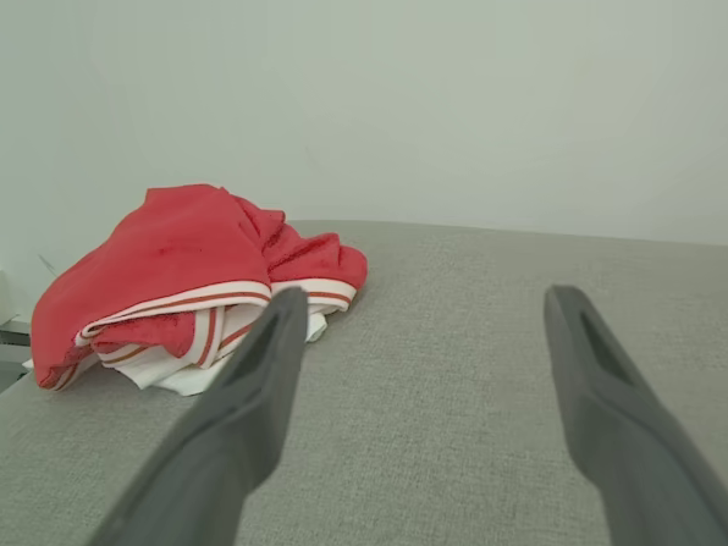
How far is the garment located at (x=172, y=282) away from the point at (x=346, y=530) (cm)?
18.2 cm
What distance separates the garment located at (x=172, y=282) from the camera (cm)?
36.1 cm
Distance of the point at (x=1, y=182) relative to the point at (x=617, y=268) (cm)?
90.5 cm
